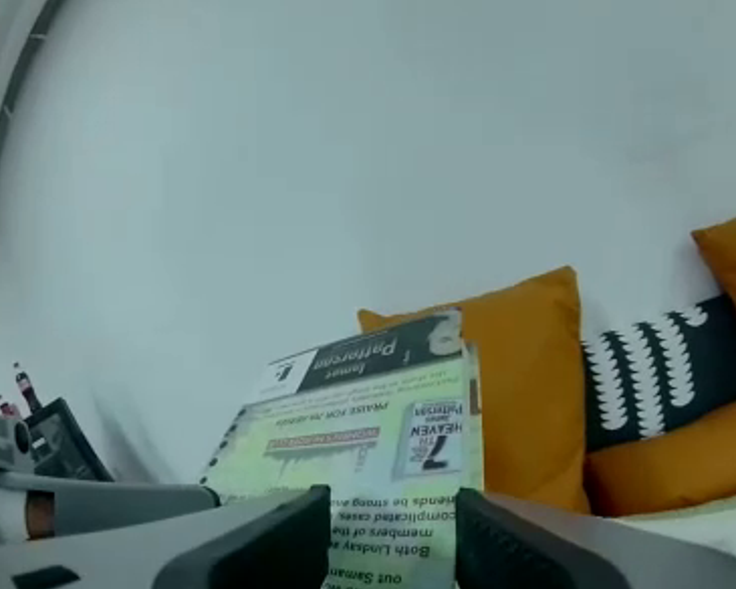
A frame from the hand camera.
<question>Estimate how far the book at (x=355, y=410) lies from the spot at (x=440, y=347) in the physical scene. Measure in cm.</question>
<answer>5.1 centimeters</answer>
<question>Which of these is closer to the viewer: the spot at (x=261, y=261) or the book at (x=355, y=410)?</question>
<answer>the book at (x=355, y=410)</answer>
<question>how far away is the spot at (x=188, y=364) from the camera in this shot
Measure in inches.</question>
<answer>33.7 inches</answer>
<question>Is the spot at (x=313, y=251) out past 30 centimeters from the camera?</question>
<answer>yes</answer>
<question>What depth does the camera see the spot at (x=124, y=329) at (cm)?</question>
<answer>96.2 centimeters</answer>
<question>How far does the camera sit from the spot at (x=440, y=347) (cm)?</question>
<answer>14.6 centimeters</answer>
